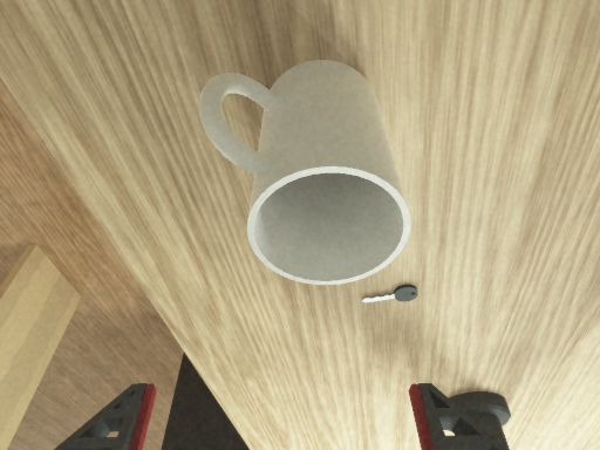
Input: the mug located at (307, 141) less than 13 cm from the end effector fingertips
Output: yes
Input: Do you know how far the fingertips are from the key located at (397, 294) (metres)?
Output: 0.276 m
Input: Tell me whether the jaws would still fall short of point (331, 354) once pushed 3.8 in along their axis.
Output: yes
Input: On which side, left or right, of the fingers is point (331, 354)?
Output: right
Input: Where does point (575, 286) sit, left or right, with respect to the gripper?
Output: right
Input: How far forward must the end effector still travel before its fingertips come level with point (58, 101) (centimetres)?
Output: 18.5 cm
